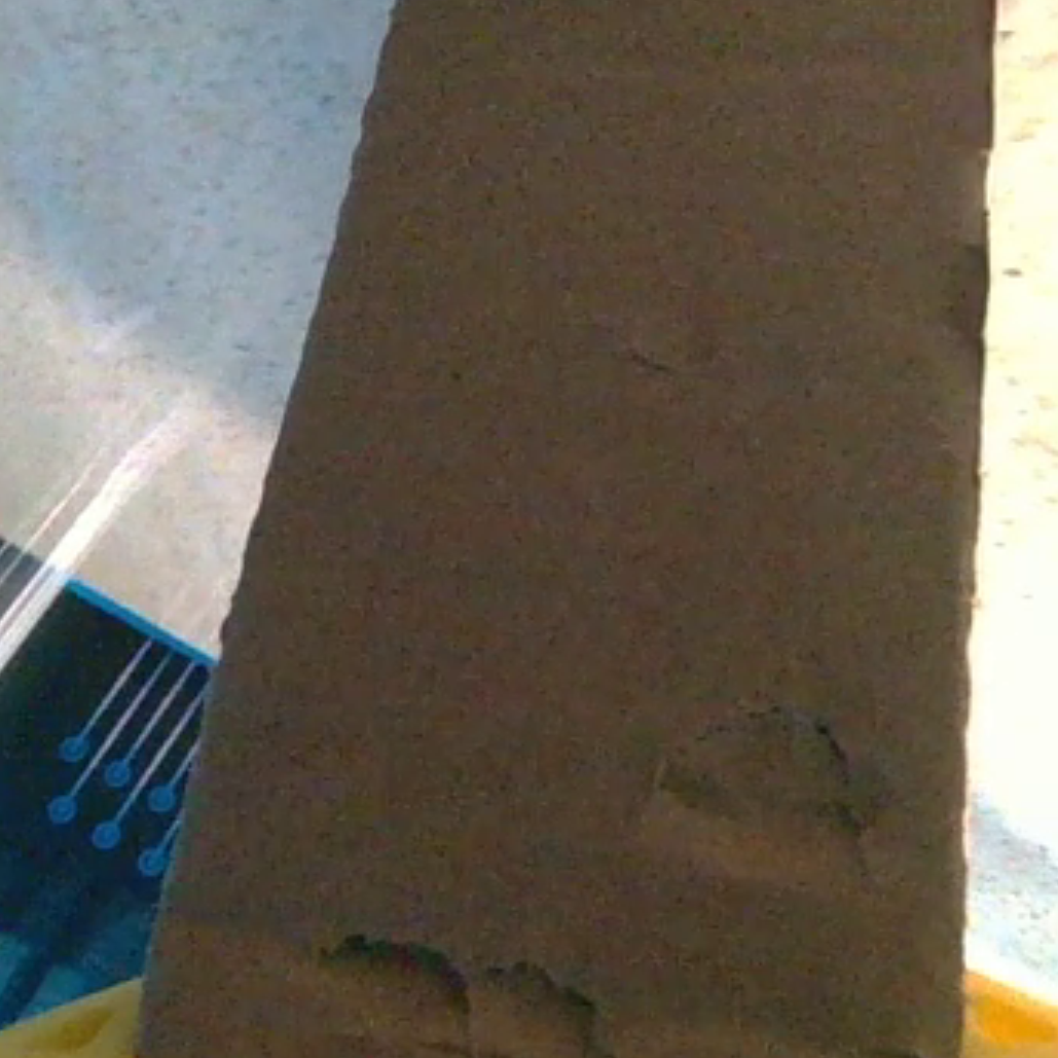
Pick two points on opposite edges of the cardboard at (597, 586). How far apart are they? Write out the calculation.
True size ≈ 4.9 cm
Endpoints: (242, 574), (969, 599)
Size in the image = sqrt((969 - 242)^2 + (599 - 574)^2) = 727 px
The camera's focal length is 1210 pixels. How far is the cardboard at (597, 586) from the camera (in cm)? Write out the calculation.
Distance = focal length * true size / size in the image = 1210 * 4.9 / 727 = 8.2 cm
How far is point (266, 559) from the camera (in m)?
0.084
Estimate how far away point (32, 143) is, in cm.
35.1
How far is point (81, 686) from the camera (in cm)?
86.0
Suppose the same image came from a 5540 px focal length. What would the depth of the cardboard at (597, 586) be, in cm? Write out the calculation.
Distance = focal length * true size / size in the image = 5540 * 4.9 / 727 = 37.3 cm
